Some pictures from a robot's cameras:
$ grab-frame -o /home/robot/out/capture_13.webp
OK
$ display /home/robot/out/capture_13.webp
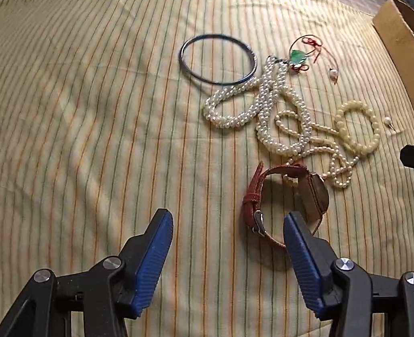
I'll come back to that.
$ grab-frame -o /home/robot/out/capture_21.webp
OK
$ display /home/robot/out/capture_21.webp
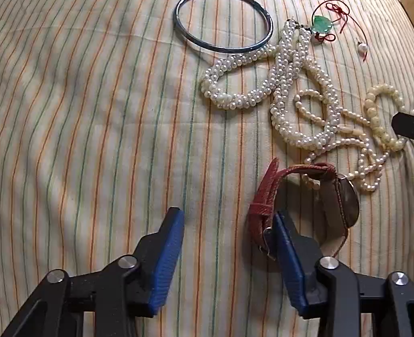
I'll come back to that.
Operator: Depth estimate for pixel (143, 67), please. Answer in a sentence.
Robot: Pixel (143, 67) has a depth from the camera of 133 mm.
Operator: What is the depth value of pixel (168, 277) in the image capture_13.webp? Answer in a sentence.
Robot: In camera coordinates, pixel (168, 277) in the image capture_13.webp has a depth of 145 mm.
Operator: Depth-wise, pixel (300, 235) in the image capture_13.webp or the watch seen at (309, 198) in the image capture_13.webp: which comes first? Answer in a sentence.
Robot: Between pixel (300, 235) in the image capture_13.webp and the watch seen at (309, 198) in the image capture_13.webp, the one closer to the camera is pixel (300, 235) in the image capture_13.webp.
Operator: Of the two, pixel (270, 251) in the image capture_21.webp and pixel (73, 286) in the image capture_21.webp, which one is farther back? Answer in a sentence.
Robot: Of pixel (270, 251) in the image capture_21.webp and pixel (73, 286) in the image capture_21.webp, the more distant from the viewpoint is pixel (270, 251) in the image capture_21.webp.
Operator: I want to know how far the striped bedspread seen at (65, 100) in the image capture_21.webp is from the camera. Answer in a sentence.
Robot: The distance between the lens and the striped bedspread seen at (65, 100) in the image capture_21.webp is 123 mm.
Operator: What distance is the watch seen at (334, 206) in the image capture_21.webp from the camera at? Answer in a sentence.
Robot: The depth of the watch seen at (334, 206) in the image capture_21.webp is 121 mm.
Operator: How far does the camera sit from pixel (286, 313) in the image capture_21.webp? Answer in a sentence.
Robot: The camera sees pixel (286, 313) in the image capture_21.webp at a depth of 118 mm.
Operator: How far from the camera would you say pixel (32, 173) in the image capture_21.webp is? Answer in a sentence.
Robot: The camera sees pixel (32, 173) in the image capture_21.webp at a depth of 112 mm.
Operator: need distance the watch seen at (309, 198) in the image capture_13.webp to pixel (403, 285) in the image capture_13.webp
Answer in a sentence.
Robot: The distance separating the watch seen at (309, 198) in the image capture_13.webp and pixel (403, 285) in the image capture_13.webp is roughly 107 mm.
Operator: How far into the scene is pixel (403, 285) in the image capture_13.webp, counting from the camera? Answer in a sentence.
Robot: Seen from the camera, pixel (403, 285) in the image capture_13.webp lies at a depth of 57 mm.
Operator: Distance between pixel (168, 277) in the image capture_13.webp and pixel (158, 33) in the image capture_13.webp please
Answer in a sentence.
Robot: The distance of pixel (168, 277) in the image capture_13.webp from pixel (158, 33) in the image capture_13.webp is about 206 mm.
